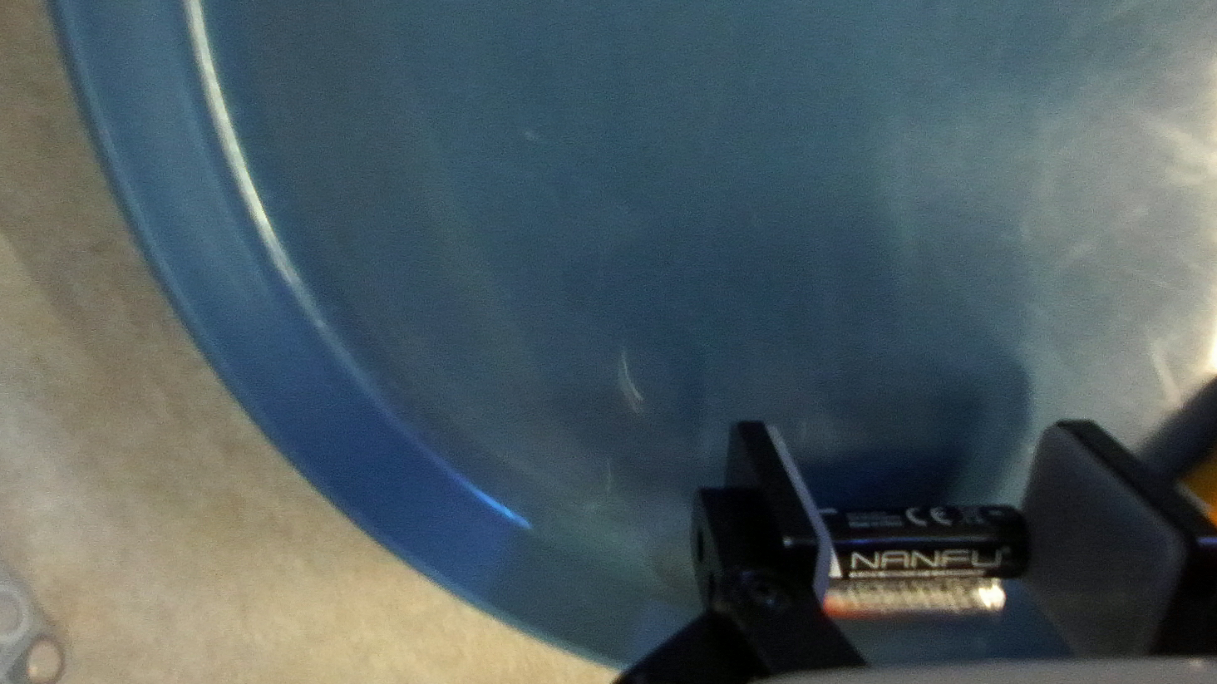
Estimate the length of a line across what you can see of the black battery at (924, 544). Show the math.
Physical size ~ 1.3 cm
Endpoints: (924, 506), (925, 578)
Size in pixels = sqrt((925 - 924)**2 + (578 - 506)**2) = 72 px
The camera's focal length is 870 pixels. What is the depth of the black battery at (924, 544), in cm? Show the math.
Depth = focal length * physical size / size in pixels = 870 * 1.3 / 72 = 15.7 cm
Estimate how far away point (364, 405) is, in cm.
16.4
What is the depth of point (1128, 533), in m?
0.128
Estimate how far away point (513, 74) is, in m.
0.140
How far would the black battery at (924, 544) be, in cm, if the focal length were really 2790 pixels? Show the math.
Depth = focal length * physical size / size in pixels = 2790 * 1.3 / 72 = 50.4 cm
